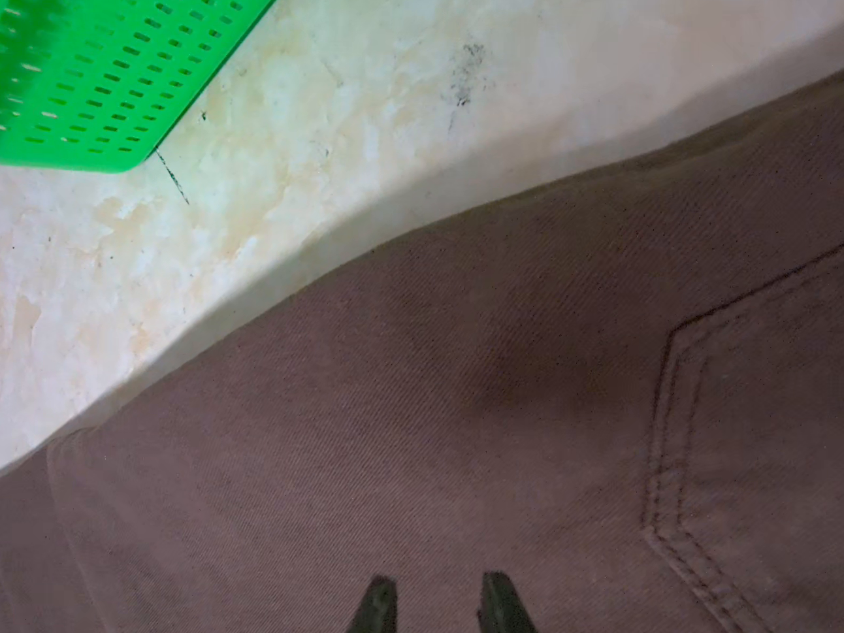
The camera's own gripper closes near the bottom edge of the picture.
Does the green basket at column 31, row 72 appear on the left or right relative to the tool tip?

left

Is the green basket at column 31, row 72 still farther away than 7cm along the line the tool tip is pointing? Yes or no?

yes

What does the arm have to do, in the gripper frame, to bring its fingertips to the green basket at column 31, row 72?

left 14.3cm, up 10.5cm, forward 11.9cm

